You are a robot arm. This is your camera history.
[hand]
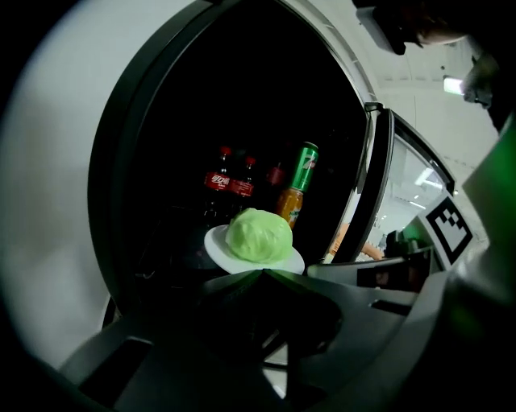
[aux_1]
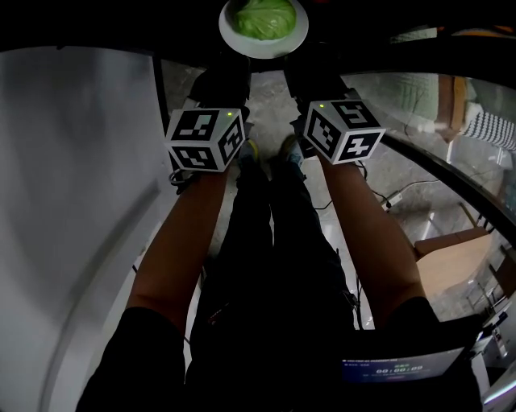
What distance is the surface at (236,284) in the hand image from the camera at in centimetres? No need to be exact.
Around 7 cm.
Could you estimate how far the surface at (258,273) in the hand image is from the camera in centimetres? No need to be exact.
Around 9 cm.
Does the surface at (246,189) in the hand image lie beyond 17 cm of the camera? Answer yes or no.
Yes.
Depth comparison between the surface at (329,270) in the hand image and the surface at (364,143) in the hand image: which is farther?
The surface at (364,143) in the hand image.
